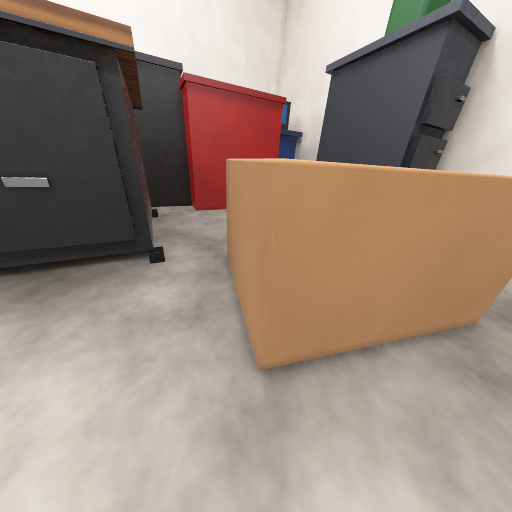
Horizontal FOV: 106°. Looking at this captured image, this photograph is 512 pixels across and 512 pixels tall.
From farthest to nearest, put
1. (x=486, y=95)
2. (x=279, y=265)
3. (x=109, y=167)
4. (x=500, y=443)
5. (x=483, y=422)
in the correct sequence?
(x=486, y=95)
(x=109, y=167)
(x=483, y=422)
(x=500, y=443)
(x=279, y=265)

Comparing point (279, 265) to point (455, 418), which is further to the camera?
point (455, 418)

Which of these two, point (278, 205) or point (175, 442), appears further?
point (175, 442)

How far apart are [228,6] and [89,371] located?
12.537ft

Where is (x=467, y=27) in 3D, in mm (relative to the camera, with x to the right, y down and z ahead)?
(1198, -1294, 1076)

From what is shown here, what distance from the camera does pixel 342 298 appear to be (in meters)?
0.451

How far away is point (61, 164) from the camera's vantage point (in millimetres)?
671

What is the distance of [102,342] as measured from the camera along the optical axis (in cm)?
54.9

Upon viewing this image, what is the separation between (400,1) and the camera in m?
1.304

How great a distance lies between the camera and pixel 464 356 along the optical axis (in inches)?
22.83

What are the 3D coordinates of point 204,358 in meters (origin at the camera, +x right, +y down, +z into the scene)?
(-0.142, 0.282, 0.523)

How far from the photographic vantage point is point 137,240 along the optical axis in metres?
0.922

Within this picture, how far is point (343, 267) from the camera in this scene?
0.407 metres

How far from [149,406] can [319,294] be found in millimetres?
447

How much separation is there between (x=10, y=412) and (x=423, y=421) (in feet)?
2.884

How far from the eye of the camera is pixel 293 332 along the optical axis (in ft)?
1.514

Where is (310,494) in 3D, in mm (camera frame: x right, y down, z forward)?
(91, 399, 318)

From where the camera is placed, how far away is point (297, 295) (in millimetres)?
410

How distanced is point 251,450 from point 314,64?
133.94 inches

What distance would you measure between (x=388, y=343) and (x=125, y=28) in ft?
4.293

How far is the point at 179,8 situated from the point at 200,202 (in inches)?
89.47

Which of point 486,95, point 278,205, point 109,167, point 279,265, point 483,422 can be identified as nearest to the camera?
point 278,205

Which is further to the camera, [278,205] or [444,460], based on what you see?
[444,460]
